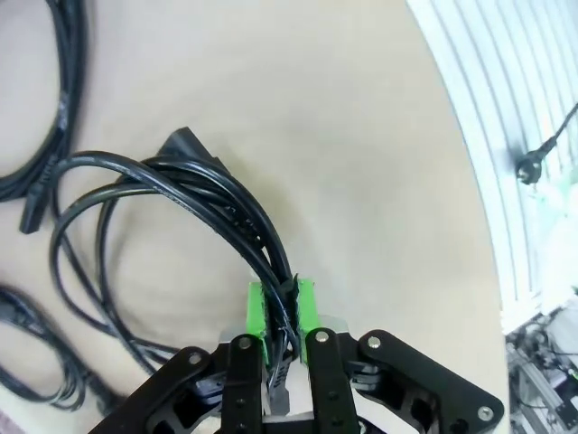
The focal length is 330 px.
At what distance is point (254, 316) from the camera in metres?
0.120

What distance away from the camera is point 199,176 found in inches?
4.98

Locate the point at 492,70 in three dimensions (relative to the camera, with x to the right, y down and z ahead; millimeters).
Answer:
(228, -169, 292)

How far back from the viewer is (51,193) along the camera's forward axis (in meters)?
0.165

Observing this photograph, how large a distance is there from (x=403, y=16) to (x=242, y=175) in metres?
0.127

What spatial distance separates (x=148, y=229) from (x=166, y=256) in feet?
0.066

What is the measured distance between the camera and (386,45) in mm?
154

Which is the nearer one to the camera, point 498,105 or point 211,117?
point 211,117

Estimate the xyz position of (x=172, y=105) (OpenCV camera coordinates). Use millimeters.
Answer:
(-62, -62, 160)

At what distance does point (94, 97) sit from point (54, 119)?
33 mm

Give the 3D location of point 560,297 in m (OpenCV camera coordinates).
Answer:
(0.445, 0.125, 0.398)

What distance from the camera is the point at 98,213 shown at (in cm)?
17.9

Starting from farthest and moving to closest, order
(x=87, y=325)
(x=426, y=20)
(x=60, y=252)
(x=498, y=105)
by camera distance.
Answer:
(x=498, y=105) > (x=426, y=20) > (x=87, y=325) > (x=60, y=252)

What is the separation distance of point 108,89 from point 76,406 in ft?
0.869

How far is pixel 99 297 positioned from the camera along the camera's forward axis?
0.648 feet

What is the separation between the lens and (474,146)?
32.4 centimetres

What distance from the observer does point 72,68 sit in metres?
0.136

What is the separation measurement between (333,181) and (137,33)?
5.42 inches

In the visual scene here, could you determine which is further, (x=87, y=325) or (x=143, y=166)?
(x=87, y=325)

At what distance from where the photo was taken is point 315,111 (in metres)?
0.166

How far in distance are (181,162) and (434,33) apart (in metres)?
0.299

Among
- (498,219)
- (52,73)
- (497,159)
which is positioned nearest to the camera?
(52,73)
